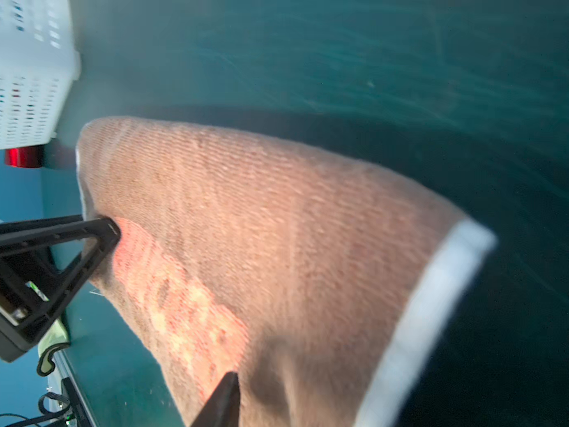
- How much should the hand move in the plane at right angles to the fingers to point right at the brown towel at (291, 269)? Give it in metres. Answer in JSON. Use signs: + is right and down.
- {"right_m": 0.001, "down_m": -0.039}
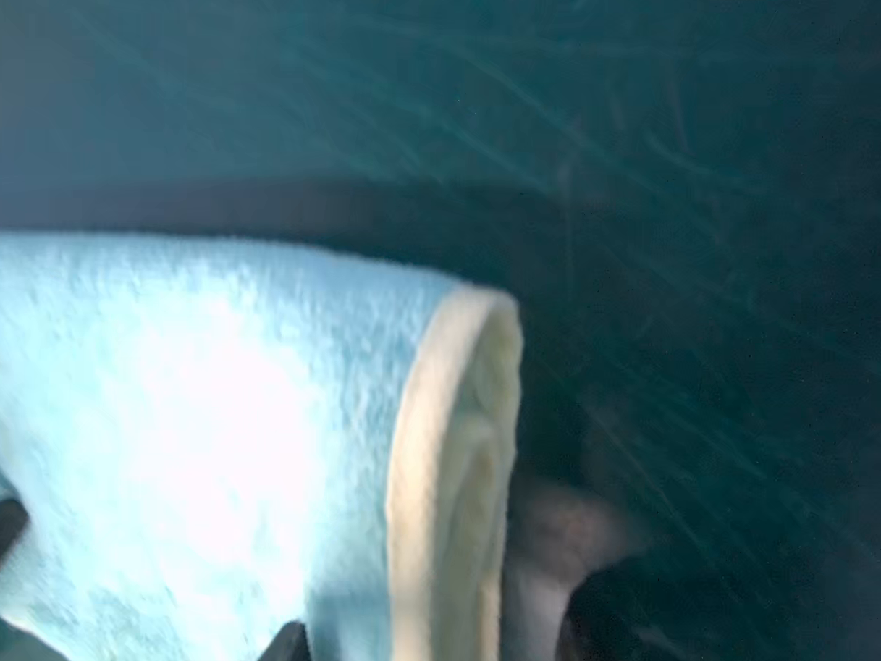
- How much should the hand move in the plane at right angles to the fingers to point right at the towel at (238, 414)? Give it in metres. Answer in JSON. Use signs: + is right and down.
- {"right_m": -0.034, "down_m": -0.038}
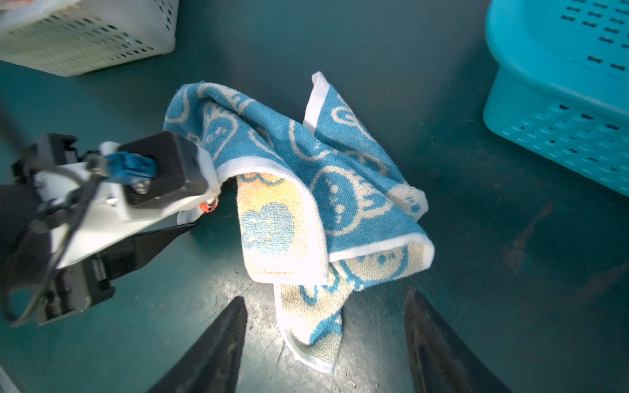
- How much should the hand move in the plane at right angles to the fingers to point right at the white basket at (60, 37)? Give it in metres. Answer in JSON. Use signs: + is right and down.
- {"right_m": -0.269, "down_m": -0.113}
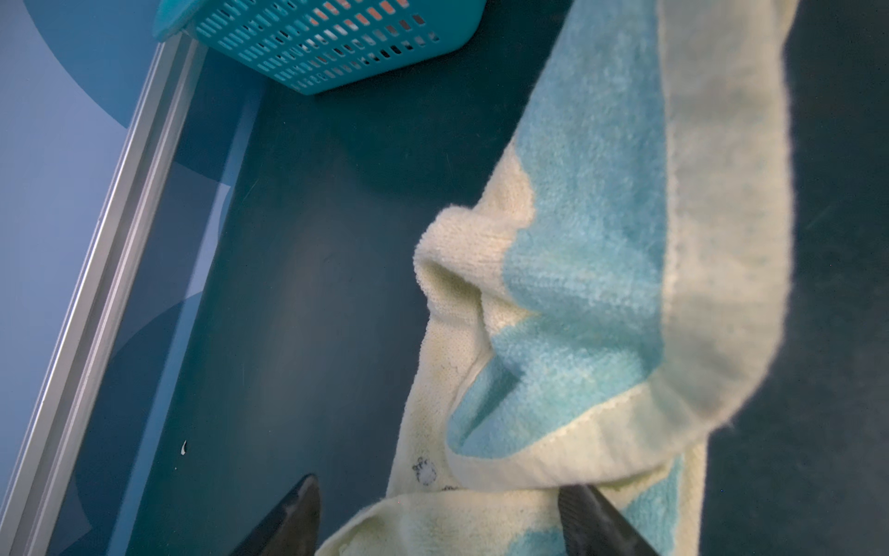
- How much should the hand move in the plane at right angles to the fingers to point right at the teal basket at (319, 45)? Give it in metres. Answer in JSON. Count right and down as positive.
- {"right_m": -0.075, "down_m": -0.133}
